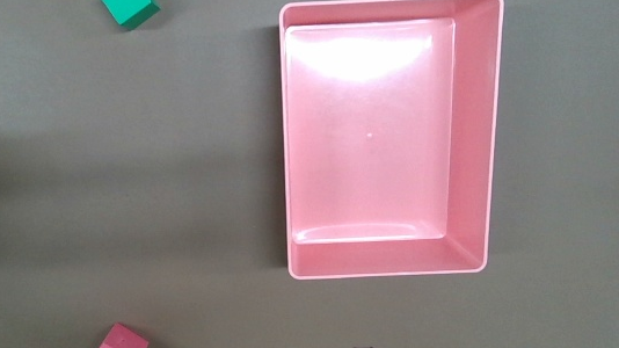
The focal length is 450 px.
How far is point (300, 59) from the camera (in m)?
0.59
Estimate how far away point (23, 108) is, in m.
0.62
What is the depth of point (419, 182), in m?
0.62
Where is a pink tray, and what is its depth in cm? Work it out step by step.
Position in the image: (391, 79)
Edge pixels: (284, 139), (493, 131)
Span in the image = √((493 − 284)² + (139 − 131)²) = 209 px
Actual span ≈ 25.6 cm
Depth = focal length × actual span / span in the image = 450 × 25.6 / 209 = 55.1 cm
